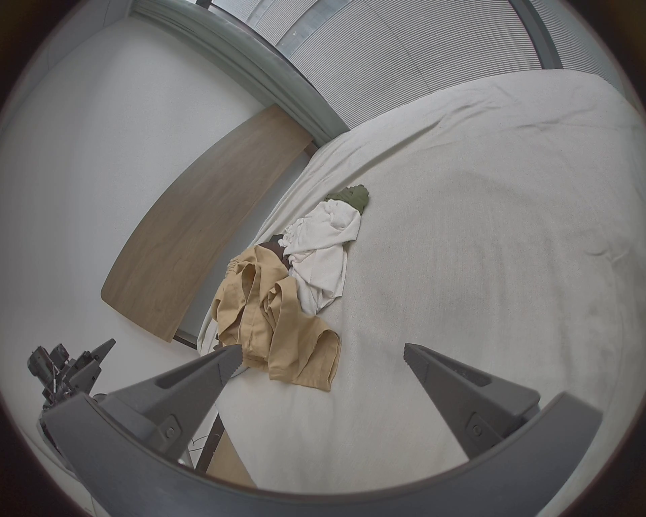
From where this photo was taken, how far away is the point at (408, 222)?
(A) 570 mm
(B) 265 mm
B
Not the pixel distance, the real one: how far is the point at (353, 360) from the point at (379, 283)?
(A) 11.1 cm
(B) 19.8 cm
A
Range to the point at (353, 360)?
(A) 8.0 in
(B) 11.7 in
A
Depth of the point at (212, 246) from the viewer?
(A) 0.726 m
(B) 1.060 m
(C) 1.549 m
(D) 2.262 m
A
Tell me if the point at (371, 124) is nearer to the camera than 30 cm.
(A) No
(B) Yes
A
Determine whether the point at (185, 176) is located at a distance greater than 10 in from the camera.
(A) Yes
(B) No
A
